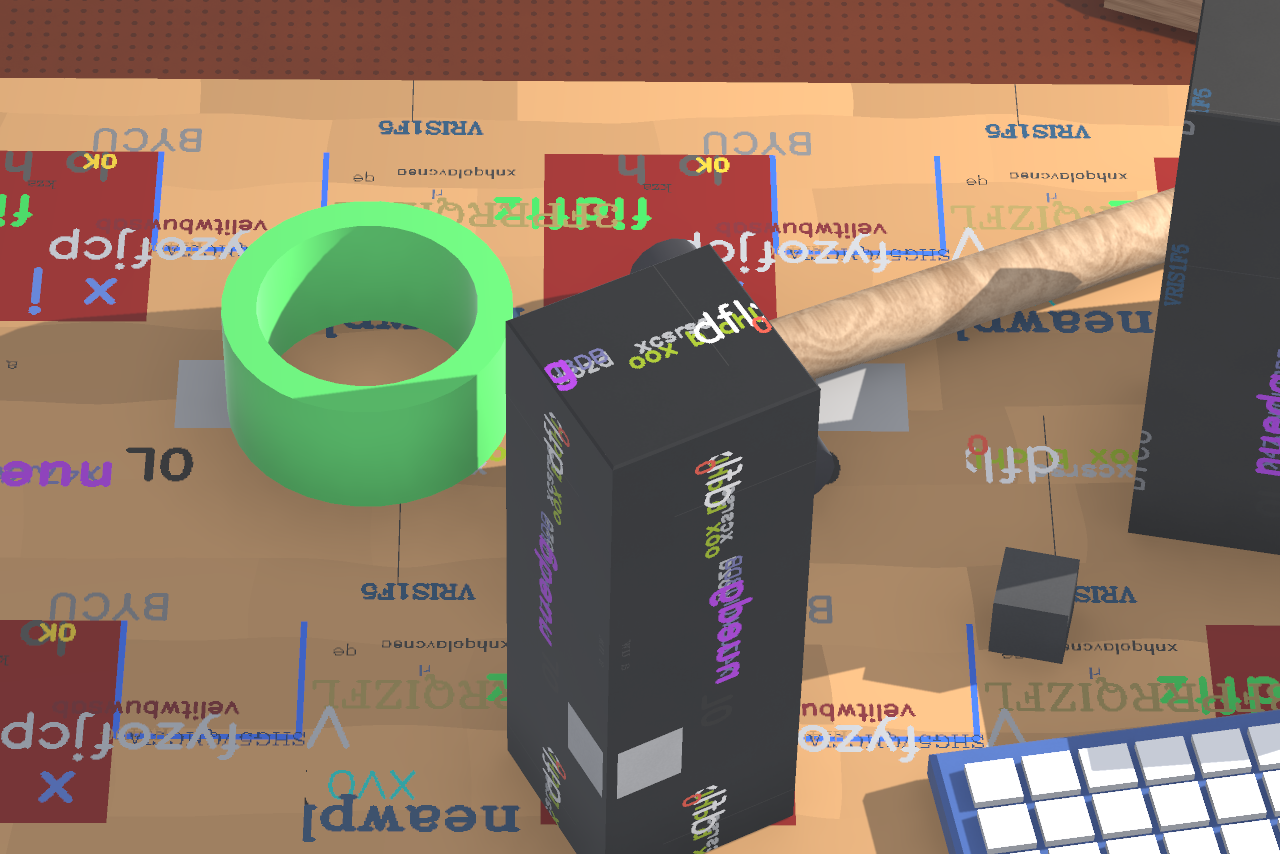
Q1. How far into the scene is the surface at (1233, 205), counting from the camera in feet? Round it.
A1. 5 feet.

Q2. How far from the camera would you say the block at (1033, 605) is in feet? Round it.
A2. 5 feet.

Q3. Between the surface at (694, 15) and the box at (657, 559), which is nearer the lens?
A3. The box at (657, 559).

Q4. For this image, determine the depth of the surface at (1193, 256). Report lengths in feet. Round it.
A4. 5 feet.

